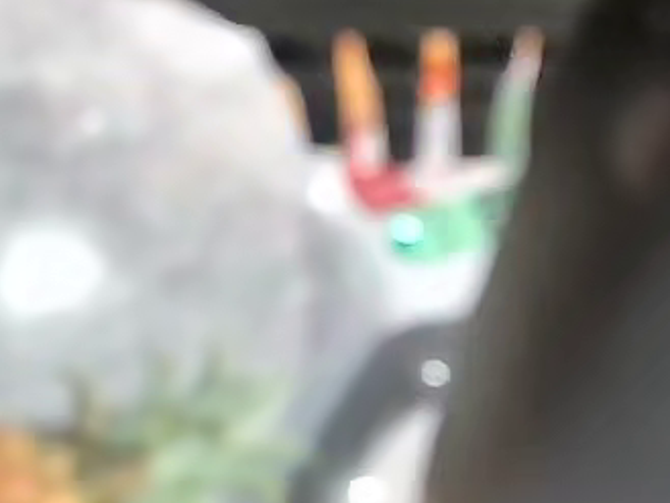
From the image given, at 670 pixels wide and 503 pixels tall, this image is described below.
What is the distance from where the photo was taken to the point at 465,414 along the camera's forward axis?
79mm

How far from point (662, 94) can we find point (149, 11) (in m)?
0.601

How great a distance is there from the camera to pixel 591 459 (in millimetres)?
66

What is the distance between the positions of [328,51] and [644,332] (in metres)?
0.077

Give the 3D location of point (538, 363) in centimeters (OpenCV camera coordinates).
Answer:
(2.2, 1.2, 6.5)

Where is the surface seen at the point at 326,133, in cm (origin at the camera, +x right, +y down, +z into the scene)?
(-0.2, -2.6, 13.6)

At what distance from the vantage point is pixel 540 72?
0.065 metres

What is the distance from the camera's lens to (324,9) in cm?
7.0

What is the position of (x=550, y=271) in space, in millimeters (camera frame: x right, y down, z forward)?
(22, 2, 60)

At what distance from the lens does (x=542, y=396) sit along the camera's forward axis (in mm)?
66

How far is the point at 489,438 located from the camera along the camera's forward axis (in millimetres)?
75

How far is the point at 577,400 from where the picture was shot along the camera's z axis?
0.207 ft

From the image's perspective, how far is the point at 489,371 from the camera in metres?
0.072

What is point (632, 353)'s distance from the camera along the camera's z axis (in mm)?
57
